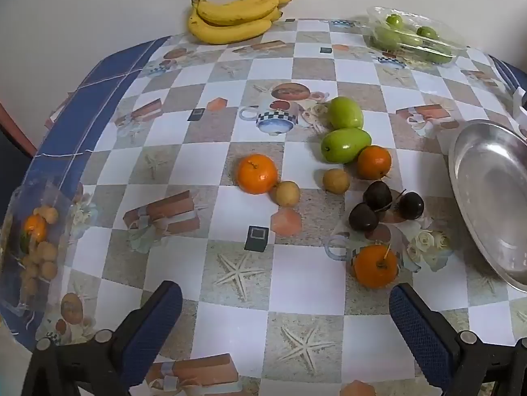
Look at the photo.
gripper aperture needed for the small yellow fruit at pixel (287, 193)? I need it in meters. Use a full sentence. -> The small yellow fruit at pixel (287, 193) measures 0.024 meters across.
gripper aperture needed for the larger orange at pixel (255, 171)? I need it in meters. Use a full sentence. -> The larger orange at pixel (255, 171) measures 0.041 meters across.
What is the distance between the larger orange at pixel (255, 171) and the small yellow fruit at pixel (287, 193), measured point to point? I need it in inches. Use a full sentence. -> The estimated distance from the small yellow fruit at pixel (287, 193) to the larger orange at pixel (255, 171) is 1.4 inches.
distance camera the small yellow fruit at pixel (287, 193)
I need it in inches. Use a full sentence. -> The small yellow fruit at pixel (287, 193) is at a depth of 9.2 inches.
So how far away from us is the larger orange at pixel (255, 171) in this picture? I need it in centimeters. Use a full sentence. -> The larger orange at pixel (255, 171) is at a depth of 23.4 centimeters.
